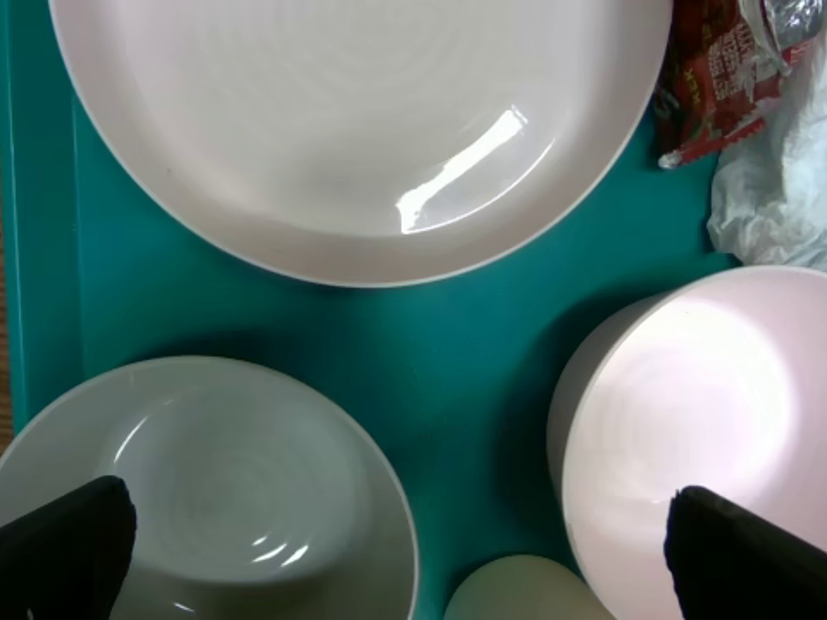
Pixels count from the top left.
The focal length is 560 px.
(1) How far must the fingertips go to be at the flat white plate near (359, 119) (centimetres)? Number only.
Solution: 13.4
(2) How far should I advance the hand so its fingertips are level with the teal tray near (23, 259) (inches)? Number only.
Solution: 3.5
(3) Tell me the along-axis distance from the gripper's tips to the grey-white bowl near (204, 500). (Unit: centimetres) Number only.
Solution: 7.4
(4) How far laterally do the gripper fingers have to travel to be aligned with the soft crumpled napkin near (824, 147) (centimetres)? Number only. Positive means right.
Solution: 12.7
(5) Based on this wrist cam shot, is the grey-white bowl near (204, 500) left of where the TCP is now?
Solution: Yes.
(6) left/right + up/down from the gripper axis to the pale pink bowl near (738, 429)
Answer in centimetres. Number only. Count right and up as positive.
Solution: (12.5, -5.8)
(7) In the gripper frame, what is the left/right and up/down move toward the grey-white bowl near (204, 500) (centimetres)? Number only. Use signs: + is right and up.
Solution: (-6.8, -7.1)
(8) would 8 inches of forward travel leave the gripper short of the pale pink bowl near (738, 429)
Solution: No.
